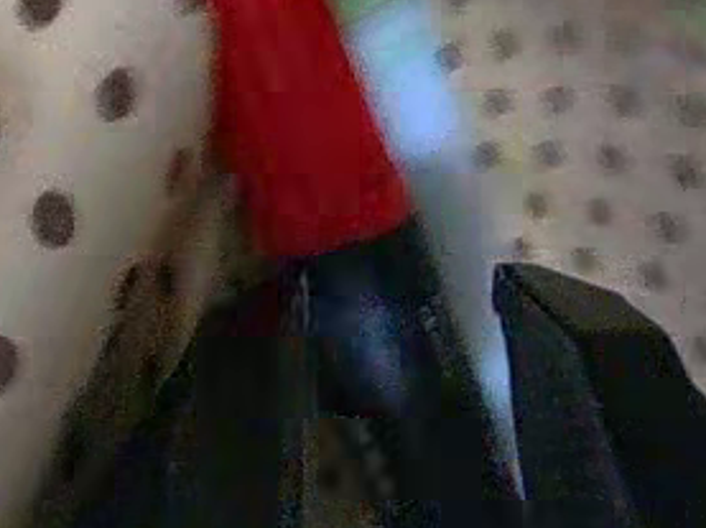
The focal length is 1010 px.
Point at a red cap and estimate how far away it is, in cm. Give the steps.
Location: (299, 139)
Opposite edges: (215, 113), (347, 58)
Size in pixels = √((347 − 215)² + (113 − 58)²) = 143 px
Physical size ≈ 1.3 cm
Depth = focal length × physical size ÷ size in pixels = 1010 × 1.3 ÷ 143 = 9.2 cm
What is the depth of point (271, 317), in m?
0.08
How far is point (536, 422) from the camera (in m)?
0.09
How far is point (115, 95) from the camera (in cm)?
7.7
